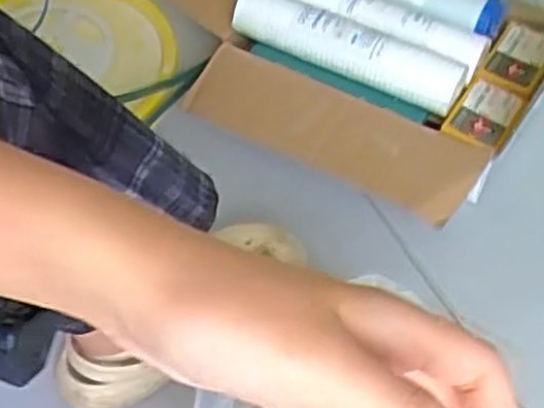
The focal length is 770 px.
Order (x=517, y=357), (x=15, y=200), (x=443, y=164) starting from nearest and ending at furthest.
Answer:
1. (x=15, y=200)
2. (x=517, y=357)
3. (x=443, y=164)

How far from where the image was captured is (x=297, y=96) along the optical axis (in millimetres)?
839

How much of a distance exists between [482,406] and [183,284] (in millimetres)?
102

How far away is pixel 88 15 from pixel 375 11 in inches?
16.57

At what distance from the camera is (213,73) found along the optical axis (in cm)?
86.8

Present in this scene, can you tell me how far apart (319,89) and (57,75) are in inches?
18.57

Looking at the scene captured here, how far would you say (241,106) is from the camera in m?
0.843

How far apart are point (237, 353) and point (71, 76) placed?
26.4 centimetres

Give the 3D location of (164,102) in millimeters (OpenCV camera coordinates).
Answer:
(-126, -119, 906)

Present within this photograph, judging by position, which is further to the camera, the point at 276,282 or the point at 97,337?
the point at 97,337

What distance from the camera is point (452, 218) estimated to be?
77.6cm

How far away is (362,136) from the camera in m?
0.818

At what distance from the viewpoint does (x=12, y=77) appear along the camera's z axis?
36.4 centimetres

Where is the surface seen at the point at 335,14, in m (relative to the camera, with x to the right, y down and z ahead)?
(0.069, -0.206, 0.858)

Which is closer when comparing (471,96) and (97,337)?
(97,337)

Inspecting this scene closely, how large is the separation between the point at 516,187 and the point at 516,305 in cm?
15.8

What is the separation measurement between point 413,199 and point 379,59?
165 mm

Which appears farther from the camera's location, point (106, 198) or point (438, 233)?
point (438, 233)

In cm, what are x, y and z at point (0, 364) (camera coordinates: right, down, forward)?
(-9.8, 5.8, 27.1)

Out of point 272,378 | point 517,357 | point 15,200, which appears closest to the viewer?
point 272,378

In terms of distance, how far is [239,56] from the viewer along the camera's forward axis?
0.874 meters

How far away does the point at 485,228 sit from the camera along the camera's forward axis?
2.614 ft

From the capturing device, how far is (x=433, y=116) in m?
0.850
